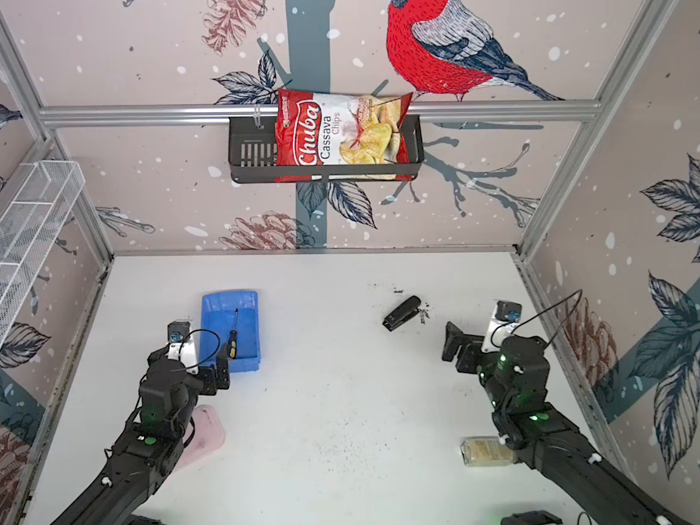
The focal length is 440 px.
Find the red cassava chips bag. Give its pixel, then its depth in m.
(312, 128), 0.890 m
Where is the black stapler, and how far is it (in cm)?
(408, 309), 106.0 cm
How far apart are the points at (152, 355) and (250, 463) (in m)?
0.292
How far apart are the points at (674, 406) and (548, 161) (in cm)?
59.4
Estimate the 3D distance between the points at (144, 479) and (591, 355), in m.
0.985
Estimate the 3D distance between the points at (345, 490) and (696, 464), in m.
0.600
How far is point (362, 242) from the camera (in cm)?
125.6
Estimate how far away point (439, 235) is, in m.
1.251
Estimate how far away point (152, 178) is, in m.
1.093
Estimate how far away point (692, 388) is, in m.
0.750
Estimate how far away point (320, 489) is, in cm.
84.1
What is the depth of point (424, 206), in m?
1.177
